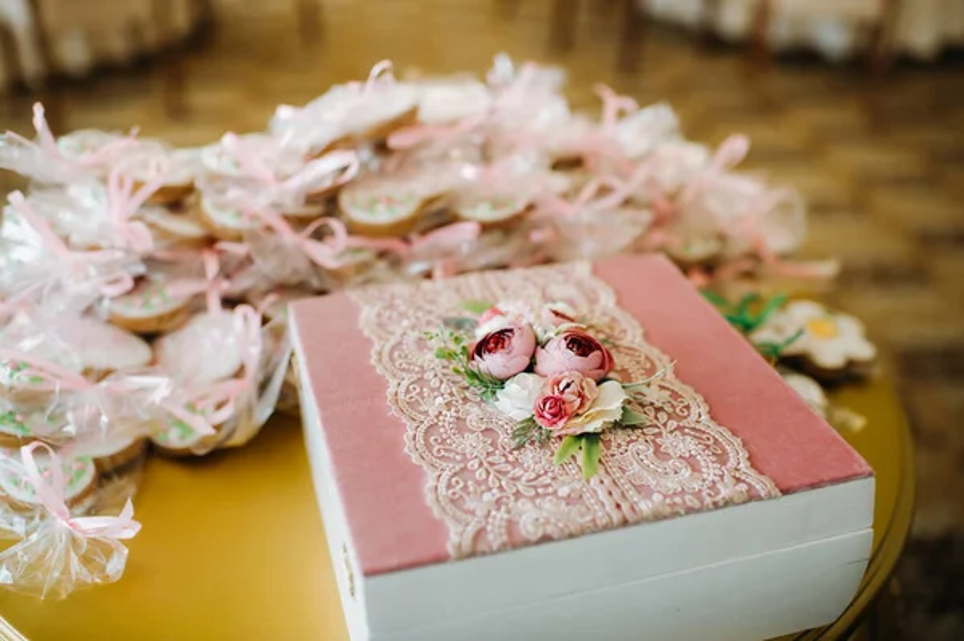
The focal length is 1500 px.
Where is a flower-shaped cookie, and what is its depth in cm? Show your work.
Position in the image: (818, 336)
Opposite edges: (763, 323), (876, 352)
Size in pixels = √((876 − 763)² + (352 − 323)²) = 117 px
Actual size ≈ 7.1 cm
Depth = focal length × actual size ÷ size in pixels = 1500 × 7.1 ÷ 117 = 91.0 cm
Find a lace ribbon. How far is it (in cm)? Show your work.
Position in the image: (529, 474)
Opposite edges: (371, 355), (770, 497)
Size in pixels = √((770 − 371)² + (497 − 355)²) = 424 px
Actual size ≈ 20.2 cm
Depth = focal length × actual size ÷ size in pixels = 1500 × 20.2 ÷ 424 = 71.5 cm
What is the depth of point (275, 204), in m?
0.883
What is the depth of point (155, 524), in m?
0.795
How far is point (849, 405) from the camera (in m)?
0.889
